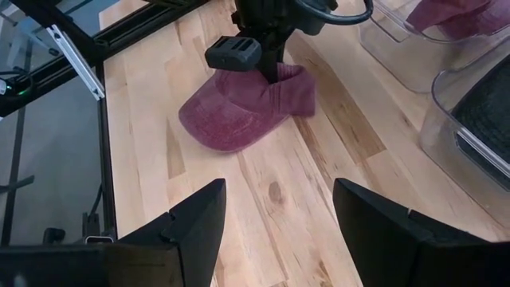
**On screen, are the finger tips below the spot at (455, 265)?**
No

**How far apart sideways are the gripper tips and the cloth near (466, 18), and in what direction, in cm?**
Right 20.5 cm

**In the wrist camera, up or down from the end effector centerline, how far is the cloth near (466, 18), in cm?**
Up 8.5 cm

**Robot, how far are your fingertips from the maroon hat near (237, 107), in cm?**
26.6 cm

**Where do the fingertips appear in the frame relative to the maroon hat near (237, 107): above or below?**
Below

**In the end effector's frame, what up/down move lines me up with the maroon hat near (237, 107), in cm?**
Down 2.3 cm

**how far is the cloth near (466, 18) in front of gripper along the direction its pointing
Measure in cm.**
20.1 cm

